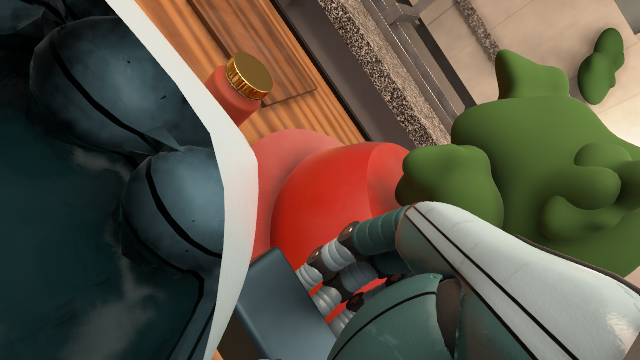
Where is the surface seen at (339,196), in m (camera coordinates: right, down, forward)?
(0.026, 0.022, 0.446)

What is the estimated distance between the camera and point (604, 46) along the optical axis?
179.6cm

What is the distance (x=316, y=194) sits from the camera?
465 mm

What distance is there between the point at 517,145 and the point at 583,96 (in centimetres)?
199.0

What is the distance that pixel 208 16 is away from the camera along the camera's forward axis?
0.621 meters

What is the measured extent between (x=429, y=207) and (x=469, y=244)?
0.092ft

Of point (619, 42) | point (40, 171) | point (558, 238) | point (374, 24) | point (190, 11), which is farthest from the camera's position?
point (619, 42)

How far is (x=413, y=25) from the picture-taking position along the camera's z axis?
193.9 cm

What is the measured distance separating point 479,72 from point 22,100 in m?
2.431

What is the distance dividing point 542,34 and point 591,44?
24.9 cm

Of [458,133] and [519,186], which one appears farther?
[458,133]

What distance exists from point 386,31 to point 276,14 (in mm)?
860

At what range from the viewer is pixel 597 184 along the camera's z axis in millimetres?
302

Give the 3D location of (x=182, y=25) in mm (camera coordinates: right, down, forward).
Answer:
(-235, -264, 580)

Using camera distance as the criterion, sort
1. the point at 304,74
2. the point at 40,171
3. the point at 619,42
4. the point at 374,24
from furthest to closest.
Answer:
the point at 619,42, the point at 374,24, the point at 304,74, the point at 40,171

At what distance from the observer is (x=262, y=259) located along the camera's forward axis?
0.485 ft

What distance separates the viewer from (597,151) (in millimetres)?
338

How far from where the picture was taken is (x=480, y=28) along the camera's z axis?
2022mm

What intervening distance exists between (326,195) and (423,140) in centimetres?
105.7

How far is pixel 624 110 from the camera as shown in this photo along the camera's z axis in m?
1.907

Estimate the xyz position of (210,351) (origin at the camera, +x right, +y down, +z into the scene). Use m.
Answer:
(-0.006, 0.009, 0.019)

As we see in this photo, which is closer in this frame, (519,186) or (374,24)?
(519,186)

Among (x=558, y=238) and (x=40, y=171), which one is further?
(x=558, y=238)
